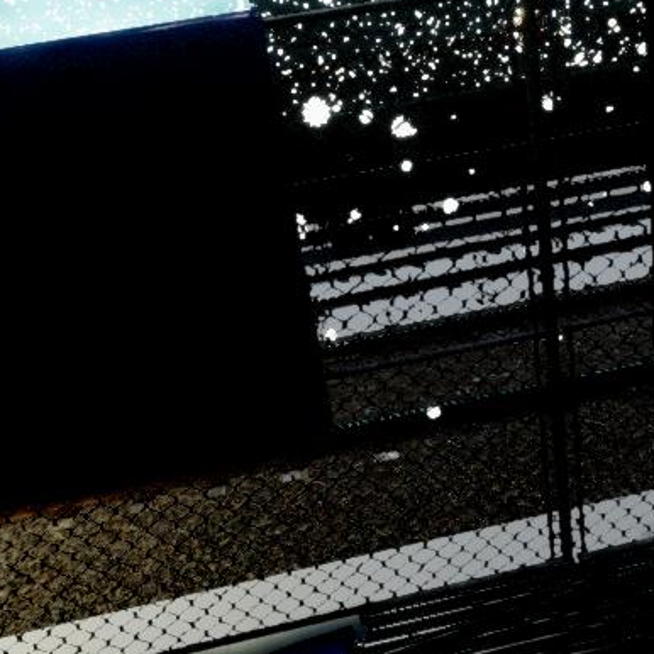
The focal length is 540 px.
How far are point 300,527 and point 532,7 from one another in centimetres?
344

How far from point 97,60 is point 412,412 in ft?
11.5

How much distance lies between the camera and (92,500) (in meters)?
4.58

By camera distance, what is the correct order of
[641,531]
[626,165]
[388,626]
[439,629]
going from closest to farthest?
[439,629]
[388,626]
[641,531]
[626,165]

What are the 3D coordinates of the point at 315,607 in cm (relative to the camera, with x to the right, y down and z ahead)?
(-6, 167, 334)

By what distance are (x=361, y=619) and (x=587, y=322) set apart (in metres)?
2.05

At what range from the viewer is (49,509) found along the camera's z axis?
458 centimetres

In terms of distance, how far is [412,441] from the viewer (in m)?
4.61

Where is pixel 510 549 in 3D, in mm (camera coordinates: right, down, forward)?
(1165, 1399, 3476)

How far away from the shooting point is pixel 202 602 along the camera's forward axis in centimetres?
355

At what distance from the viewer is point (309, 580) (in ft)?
11.6

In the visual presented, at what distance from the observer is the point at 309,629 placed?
126 inches

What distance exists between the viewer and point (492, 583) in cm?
314

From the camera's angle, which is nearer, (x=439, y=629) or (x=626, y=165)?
(x=439, y=629)

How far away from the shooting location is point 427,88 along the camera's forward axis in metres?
41.7

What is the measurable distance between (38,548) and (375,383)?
3.34 meters

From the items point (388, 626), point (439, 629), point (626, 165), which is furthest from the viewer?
point (626, 165)

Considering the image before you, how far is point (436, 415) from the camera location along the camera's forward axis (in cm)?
456

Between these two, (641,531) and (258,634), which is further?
(641,531)

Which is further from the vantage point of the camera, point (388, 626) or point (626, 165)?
point (626, 165)

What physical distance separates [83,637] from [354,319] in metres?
5.60

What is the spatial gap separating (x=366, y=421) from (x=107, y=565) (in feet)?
7.20

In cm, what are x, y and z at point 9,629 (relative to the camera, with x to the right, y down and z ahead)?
(-203, 193, 362)
